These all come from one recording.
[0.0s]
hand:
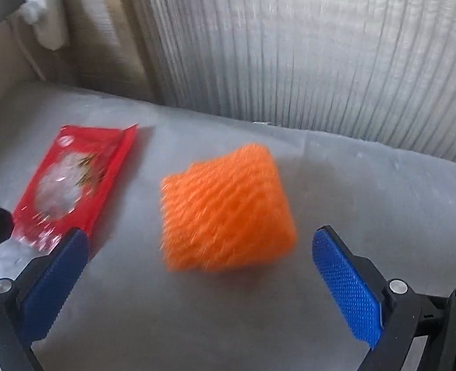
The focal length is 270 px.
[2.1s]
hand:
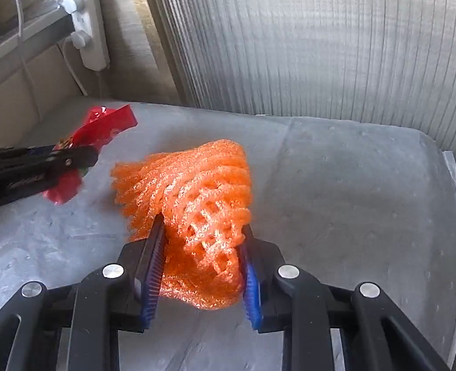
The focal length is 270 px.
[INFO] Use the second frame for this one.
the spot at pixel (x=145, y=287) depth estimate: 7.4 cm
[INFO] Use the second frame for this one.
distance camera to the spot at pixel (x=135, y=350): 15.1 cm
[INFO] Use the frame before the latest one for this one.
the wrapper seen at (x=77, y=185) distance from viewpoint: 17.9 cm
